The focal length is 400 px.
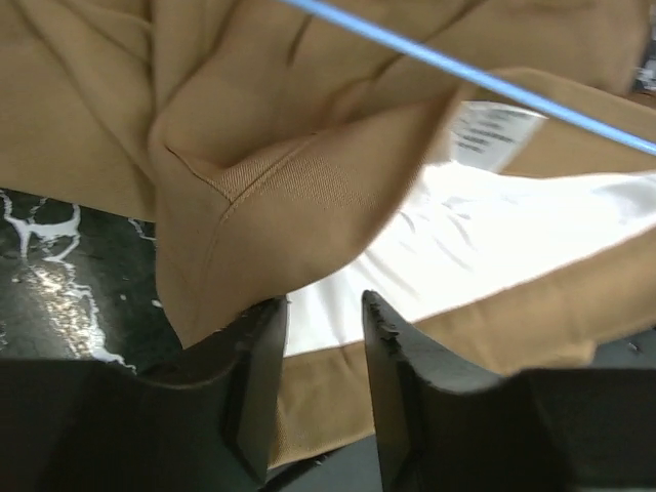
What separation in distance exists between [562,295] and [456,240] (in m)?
0.07

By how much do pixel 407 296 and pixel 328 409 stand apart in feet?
0.21

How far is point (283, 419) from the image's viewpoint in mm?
175

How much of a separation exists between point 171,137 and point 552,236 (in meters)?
0.18

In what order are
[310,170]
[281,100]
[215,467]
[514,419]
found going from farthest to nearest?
[281,100] → [310,170] → [215,467] → [514,419]

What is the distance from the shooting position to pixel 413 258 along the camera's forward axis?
0.619ft

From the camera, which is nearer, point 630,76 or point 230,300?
point 230,300

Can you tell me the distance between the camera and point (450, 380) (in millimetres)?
62

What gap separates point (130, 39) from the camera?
16.0 centimetres

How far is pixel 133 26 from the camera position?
0.16 m

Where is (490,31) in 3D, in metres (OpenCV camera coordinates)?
(0.085, -0.116, 0.210)

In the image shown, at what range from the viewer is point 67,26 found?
0.15 meters

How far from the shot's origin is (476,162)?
161 millimetres

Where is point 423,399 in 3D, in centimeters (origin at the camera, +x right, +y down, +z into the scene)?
(1.4, 2.3, 6.0)

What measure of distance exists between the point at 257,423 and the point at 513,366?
6.66 inches

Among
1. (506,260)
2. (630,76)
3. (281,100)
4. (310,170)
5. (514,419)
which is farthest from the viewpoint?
(630,76)

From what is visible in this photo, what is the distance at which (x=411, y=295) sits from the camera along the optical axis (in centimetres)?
19.8

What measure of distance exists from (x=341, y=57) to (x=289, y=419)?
16.6 cm

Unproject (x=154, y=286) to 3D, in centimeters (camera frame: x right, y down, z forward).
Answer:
(-8.4, 1.8, 19.2)

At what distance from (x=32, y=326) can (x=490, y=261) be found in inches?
8.34

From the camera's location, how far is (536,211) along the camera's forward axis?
0.606 ft

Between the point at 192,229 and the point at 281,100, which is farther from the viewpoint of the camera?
the point at 281,100

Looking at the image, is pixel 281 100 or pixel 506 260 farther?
pixel 506 260
